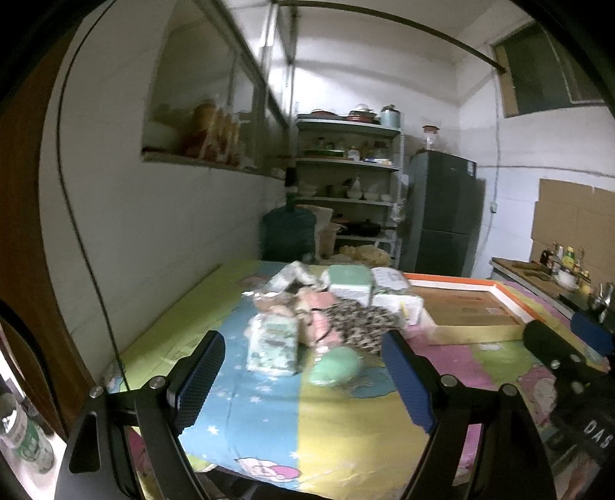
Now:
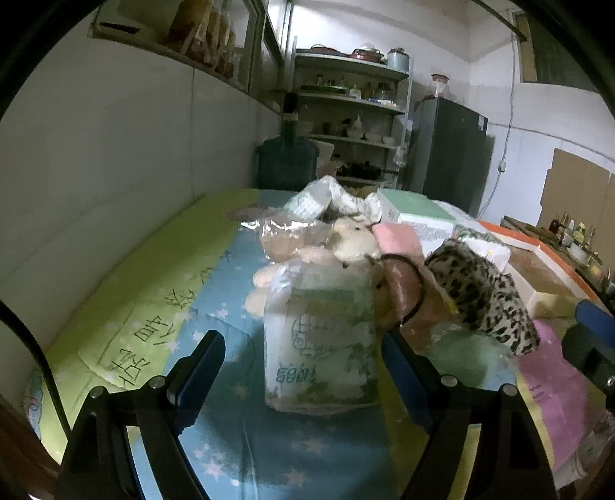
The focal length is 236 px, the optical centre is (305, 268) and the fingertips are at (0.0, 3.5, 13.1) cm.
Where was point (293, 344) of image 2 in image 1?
[259, 344]
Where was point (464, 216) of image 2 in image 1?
[393, 277]
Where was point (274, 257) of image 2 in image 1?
[261, 310]
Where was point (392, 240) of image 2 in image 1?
[316, 301]
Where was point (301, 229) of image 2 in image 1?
[273, 296]
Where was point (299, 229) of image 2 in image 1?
[272, 296]
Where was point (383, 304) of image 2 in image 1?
[310, 333]
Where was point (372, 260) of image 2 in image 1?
[306, 311]
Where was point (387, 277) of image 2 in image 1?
[313, 319]
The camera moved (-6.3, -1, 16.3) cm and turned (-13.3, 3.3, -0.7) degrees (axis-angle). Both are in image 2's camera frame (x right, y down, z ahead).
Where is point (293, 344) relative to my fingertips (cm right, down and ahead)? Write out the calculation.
In image 1: (259, 344)
Lens distortion: too large to triangulate
Depth by eye ≈ 10.4 cm
Right of the camera ≈ -0.5 cm
Down from the camera ≈ 3.5 cm
Offset = (right, down, depth) - fingertips = (-0.5, 3.5, 10.4) - (0.0, 3.5, 13.1) = (-0.5, 0.0, -2.7) cm
Would closing now pinch that exact spot? maybe
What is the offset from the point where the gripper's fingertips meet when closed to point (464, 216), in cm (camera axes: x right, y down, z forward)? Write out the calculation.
In image 1: (393, 277)
Lens distortion: too large to triangulate
Depth by eye ≈ 23.6 cm
Right of the camera ≈ 19.6 cm
Down from the camera ≈ -6.3 cm
Offset = (right, down, depth) - fingertips = (19.6, -6.3, 23.6) - (0.0, 3.5, 13.1) = (19.6, -9.8, 10.5) cm
Would closing now pinch that exact spot? no
